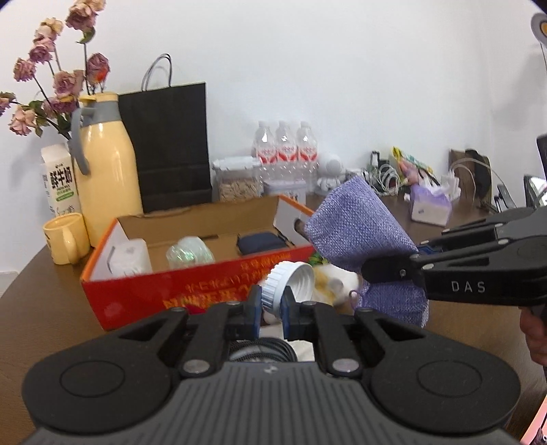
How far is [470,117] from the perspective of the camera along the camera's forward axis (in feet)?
3.115

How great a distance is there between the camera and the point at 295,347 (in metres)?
0.201

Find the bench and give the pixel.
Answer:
(44, 308)

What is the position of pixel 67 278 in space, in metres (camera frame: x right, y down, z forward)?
(-0.358, 0.087, 0.335)

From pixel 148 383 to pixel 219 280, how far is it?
0.733 feet

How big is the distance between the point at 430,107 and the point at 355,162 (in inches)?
19.01

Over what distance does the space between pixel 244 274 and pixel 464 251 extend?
218mm

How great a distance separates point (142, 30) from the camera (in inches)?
19.20

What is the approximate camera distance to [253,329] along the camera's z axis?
95 millimetres

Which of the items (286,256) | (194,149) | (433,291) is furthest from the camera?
(194,149)

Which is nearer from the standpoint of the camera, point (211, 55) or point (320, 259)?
point (320, 259)

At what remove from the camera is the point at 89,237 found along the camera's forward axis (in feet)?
1.440

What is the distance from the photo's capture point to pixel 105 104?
0.379 meters

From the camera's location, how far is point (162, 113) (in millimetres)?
522

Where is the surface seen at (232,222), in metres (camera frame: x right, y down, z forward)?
(-0.078, -0.012, 0.496)

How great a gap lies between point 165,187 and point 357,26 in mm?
824

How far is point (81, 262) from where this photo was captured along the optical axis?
0.389 meters

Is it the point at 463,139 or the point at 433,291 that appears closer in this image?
the point at 433,291
